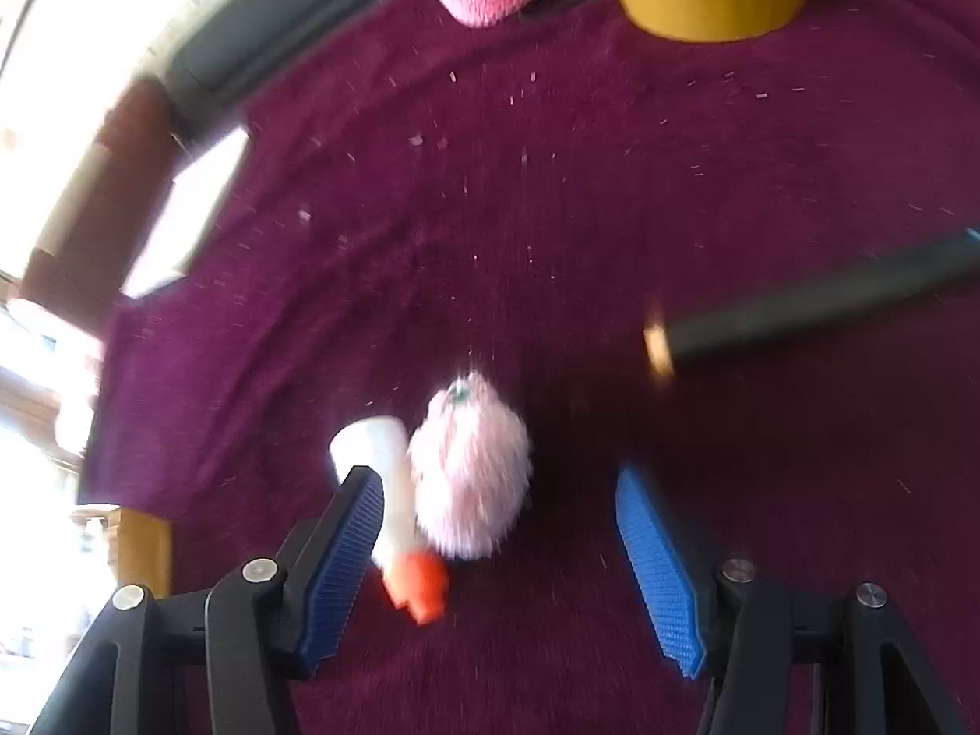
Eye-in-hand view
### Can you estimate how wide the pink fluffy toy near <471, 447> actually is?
37 mm

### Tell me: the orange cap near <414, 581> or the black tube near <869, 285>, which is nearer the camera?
the black tube

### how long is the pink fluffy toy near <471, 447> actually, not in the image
56 mm

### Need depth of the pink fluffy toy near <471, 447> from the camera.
137 mm

